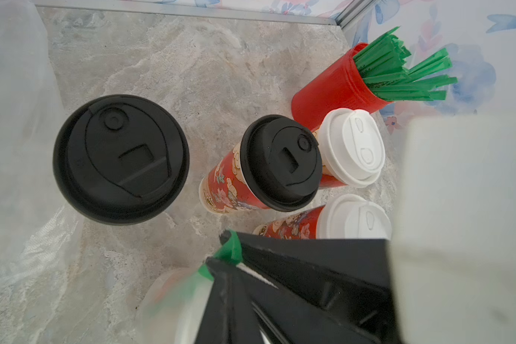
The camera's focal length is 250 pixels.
Tell me which way, left or right, the TCP should go for the white lid at <351, 146>. Right.
Distance the end effector must still advance to draw even with the white lid at <351, 146> in m? Round it. 0.18 metres.
